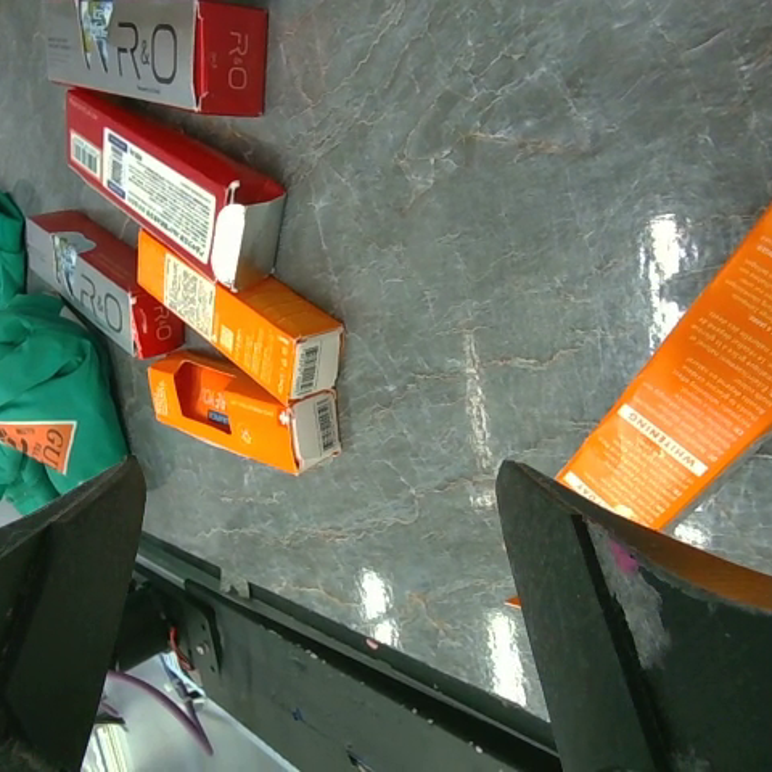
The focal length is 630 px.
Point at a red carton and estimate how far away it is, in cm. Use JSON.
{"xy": [211, 208], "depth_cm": 31.2}
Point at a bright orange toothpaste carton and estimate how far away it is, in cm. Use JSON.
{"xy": [758, 346], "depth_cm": 15.1}
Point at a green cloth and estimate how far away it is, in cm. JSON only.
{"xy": [29, 373], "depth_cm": 51.4}
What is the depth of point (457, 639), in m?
0.313
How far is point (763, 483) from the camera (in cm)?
19.2
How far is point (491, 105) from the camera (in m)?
0.228
